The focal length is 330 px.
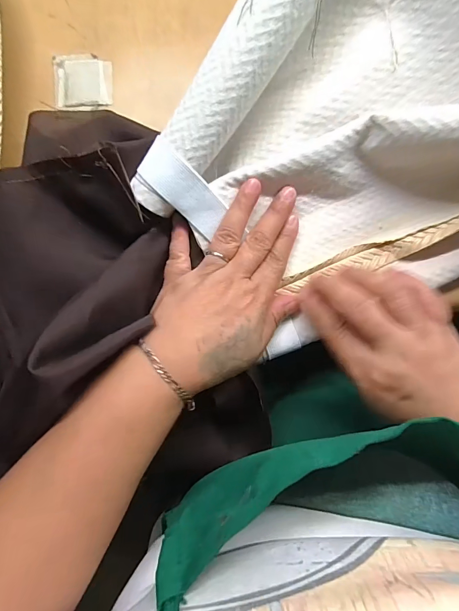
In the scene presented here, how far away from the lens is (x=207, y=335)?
20.1 cm

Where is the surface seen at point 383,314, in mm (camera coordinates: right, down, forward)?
(89, 6, 195)

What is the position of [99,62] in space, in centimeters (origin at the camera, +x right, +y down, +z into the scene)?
(-10.3, -19.3, 26.7)

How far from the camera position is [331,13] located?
21.3 centimetres

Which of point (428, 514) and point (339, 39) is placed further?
point (339, 39)

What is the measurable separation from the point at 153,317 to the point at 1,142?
174 millimetres

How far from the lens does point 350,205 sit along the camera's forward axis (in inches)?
9.66

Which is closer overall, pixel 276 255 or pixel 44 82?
pixel 276 255

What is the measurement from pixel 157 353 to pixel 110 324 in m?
0.037

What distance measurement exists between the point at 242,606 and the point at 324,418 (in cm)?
16.5

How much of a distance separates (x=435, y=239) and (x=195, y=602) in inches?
9.55

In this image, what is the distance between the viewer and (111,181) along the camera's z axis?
0.691 feet

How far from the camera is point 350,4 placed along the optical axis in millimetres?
209

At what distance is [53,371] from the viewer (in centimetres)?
17.4

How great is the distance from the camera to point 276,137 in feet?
0.745

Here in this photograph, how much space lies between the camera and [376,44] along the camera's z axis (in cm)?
21.2

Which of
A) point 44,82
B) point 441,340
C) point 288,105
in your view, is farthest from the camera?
point 44,82

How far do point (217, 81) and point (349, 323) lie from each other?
6.34 inches

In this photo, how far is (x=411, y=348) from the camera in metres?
0.192

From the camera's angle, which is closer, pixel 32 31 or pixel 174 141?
pixel 174 141

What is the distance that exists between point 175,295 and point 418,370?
151 millimetres

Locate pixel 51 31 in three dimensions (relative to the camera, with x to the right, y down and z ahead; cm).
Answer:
(-14.2, -21.8, 26.8)

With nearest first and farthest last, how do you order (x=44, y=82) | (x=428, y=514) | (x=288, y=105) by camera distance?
1. (x=428, y=514)
2. (x=288, y=105)
3. (x=44, y=82)
